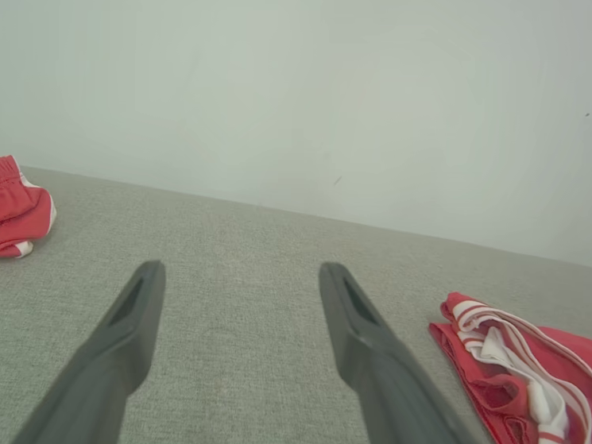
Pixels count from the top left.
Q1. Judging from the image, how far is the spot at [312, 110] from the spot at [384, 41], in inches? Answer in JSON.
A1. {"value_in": 5.4}

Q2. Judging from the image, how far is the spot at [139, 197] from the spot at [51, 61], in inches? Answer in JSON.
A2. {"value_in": 11.8}

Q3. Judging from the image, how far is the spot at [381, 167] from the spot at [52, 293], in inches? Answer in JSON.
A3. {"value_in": 22.4}

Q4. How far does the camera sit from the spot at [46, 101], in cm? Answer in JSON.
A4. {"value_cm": 54.0}

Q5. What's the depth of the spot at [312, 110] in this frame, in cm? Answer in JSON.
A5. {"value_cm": 63.3}

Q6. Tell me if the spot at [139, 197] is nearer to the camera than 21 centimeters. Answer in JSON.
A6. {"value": false}

